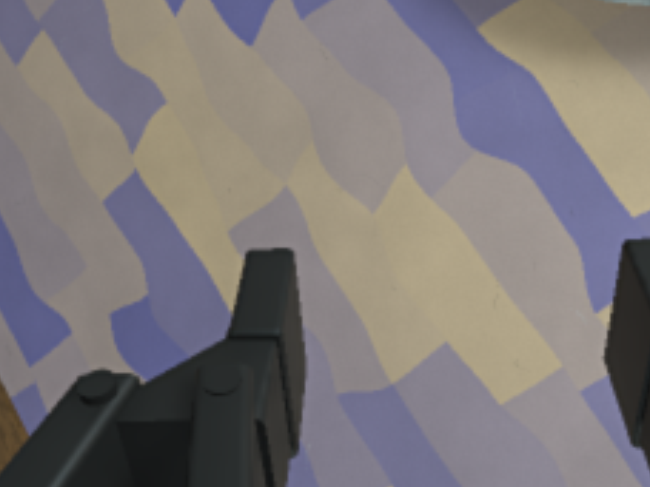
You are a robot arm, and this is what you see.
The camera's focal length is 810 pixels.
> Camera-to-surface at (383, 411) range?
0.256 meters
> Next: the surface at (61, 271) or the surface at (357, 41), which is closer to the camera?
the surface at (357, 41)
> I need the actual distance from the surface at (383, 411) to the surface at (357, 41), not the on-screen one.
0.116 meters
> How far is the surface at (178, 138) from the surface at (585, 474)?
0.172 meters
> Need the farther of the surface at (585, 474) and the surface at (178, 138) from the camera.
the surface at (178, 138)
